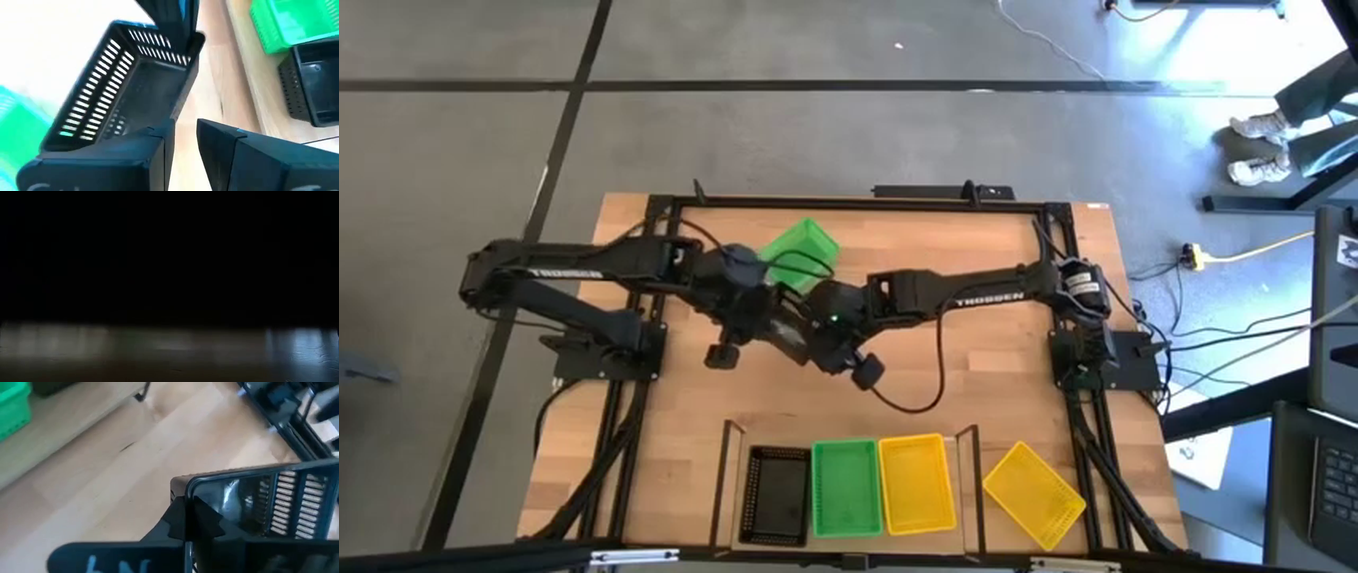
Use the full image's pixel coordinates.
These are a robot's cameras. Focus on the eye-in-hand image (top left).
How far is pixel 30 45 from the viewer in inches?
12.12

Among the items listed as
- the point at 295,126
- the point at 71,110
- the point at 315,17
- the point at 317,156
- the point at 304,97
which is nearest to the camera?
the point at 317,156

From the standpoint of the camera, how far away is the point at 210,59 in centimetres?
32.2

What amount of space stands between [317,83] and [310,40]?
9.8 cm

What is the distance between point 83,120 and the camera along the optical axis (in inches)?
7.77

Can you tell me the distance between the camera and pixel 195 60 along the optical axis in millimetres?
166

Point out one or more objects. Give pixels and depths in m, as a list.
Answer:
- black basket [127,91]: 0.226 m

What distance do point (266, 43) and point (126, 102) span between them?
23.7 cm

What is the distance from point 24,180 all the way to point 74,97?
0.17 metres

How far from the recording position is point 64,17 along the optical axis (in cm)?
32.2

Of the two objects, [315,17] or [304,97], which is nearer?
[304,97]

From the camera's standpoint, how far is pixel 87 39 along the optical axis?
1.037 feet

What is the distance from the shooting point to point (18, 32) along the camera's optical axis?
31.1 centimetres

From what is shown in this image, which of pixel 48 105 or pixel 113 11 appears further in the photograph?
pixel 113 11

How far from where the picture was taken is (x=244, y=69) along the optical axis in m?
0.32

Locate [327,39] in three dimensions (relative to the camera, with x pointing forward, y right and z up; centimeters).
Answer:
(22.5, 20.8, 7.6)

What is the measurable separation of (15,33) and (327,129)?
55.8 centimetres

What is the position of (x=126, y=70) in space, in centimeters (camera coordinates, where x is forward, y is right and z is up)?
(22.4, -5.9, 3.5)
